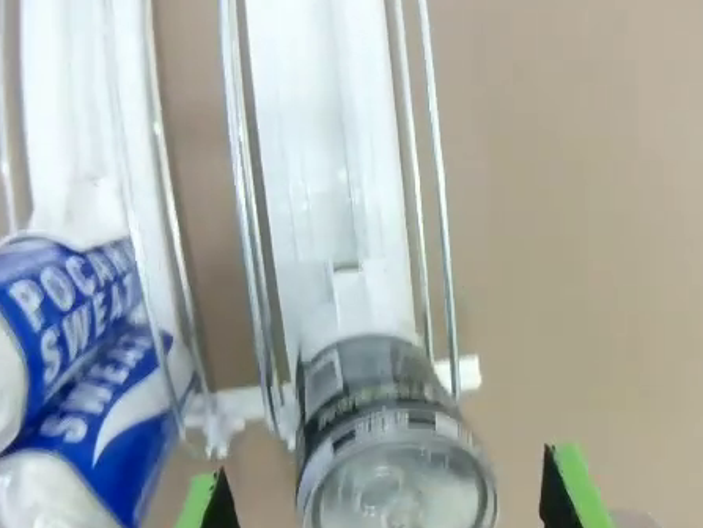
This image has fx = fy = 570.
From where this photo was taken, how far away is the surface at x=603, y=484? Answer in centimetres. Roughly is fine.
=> 31 cm
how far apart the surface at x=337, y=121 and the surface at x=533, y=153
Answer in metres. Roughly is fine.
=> 0.10 m
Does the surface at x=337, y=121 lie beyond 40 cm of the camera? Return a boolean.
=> false
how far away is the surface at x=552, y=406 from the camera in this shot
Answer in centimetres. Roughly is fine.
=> 30 cm
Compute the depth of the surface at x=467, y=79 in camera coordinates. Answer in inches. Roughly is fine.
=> 11 in
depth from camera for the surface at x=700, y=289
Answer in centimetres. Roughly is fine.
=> 30 cm
